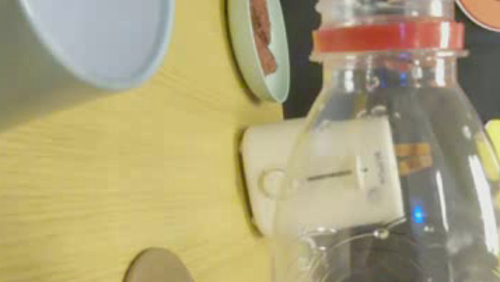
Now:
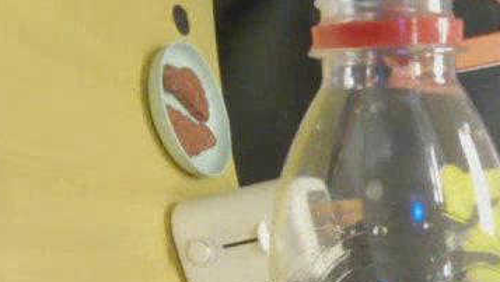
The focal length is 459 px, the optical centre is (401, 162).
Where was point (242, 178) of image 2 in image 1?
[286, 115]
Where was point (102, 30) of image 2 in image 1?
out of view
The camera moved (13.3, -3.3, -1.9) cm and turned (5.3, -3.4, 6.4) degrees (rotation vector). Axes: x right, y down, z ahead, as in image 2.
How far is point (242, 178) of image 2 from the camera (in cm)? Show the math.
In image 1: (286, 115)
Lens distortion: too large to triangulate
Estimated depth ≈ 80.0 cm
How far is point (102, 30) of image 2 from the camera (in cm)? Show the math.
In image 1: out of view, so can't triangulate
Estimated depth ≈ 46.0 cm
